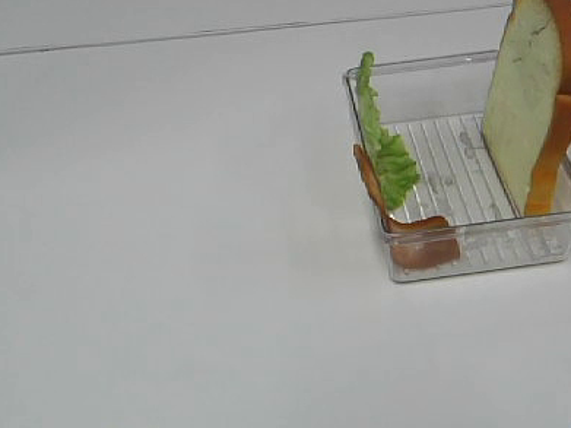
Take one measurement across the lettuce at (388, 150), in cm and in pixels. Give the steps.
Physical span ≈ 9.7 cm
Edges: (359, 68), (405, 197)
Apparent span = √((405 − 359)² + (197 − 68)²) = 137 px
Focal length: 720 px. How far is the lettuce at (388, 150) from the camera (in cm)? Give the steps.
Depth = focal length × physical span ÷ apparent span = 720 × 9.7 ÷ 137 = 51.0 cm
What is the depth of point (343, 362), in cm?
43.5
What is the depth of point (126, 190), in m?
0.54
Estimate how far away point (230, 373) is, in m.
0.43
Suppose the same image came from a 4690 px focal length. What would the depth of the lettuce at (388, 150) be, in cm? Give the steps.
Depth = focal length × physical span ÷ apparent span = 4690 × 9.7 ÷ 137 = 332.1 cm
